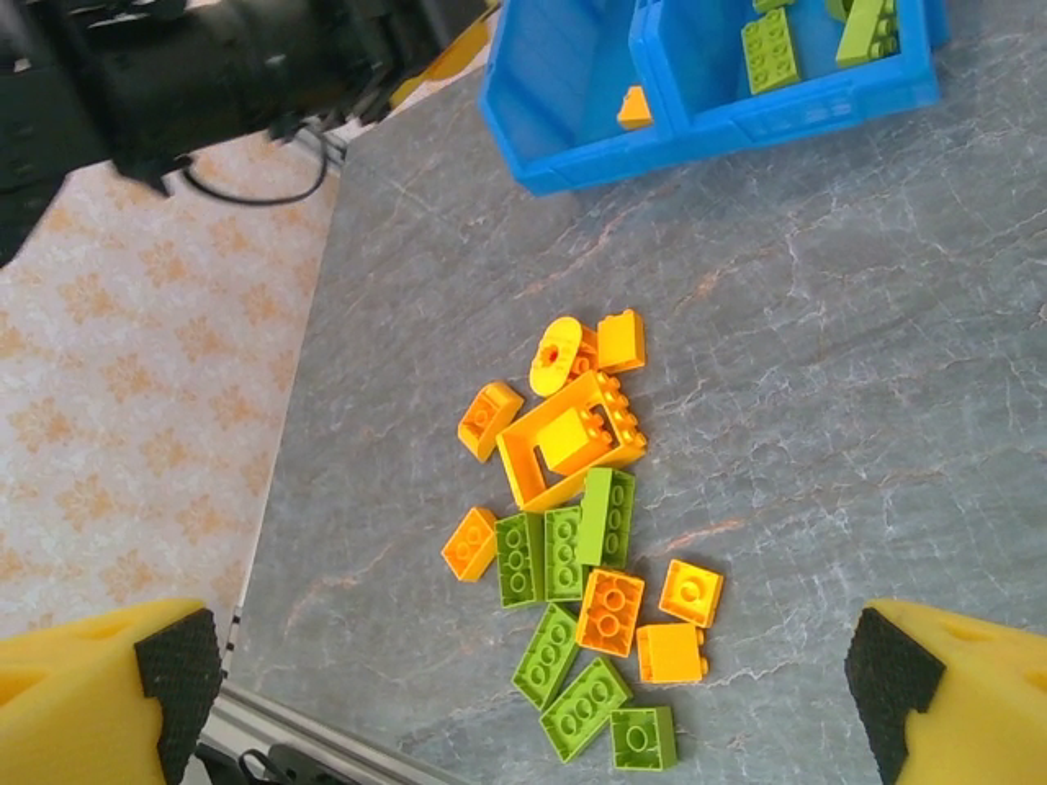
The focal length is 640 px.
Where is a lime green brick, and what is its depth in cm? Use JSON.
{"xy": [772, 66], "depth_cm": 44.4}
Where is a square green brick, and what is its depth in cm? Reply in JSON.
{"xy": [642, 731], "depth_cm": 36.8}
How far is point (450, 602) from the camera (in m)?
0.520
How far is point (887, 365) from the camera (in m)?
0.363
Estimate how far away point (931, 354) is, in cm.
35.0
